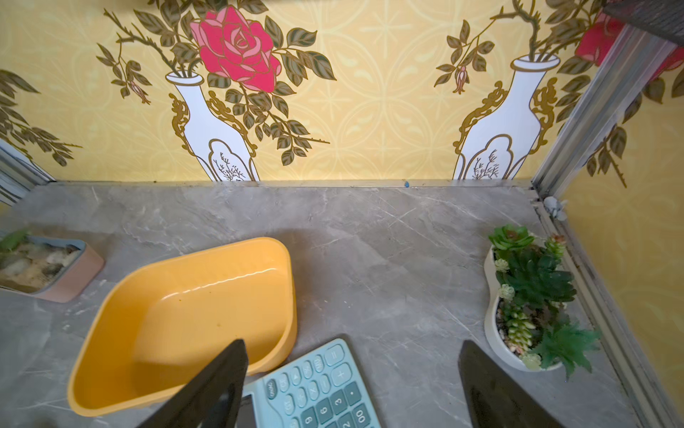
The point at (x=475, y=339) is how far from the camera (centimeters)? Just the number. 31.4
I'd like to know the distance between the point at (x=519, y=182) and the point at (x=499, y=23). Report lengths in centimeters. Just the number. 29.1
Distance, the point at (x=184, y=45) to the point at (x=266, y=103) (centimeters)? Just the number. 13.8
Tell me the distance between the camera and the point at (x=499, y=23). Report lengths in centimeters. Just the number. 32.7
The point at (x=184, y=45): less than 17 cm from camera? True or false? False.
